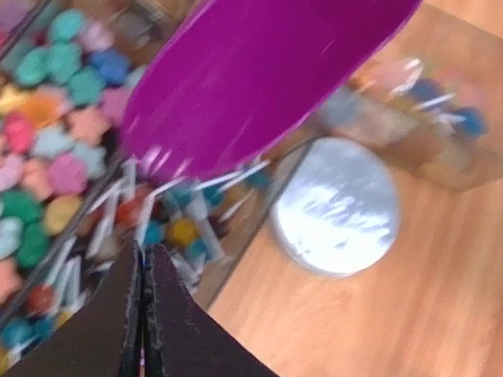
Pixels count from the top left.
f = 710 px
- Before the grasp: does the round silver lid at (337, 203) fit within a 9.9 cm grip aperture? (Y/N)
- Y
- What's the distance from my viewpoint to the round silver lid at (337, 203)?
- approximately 43.3 cm
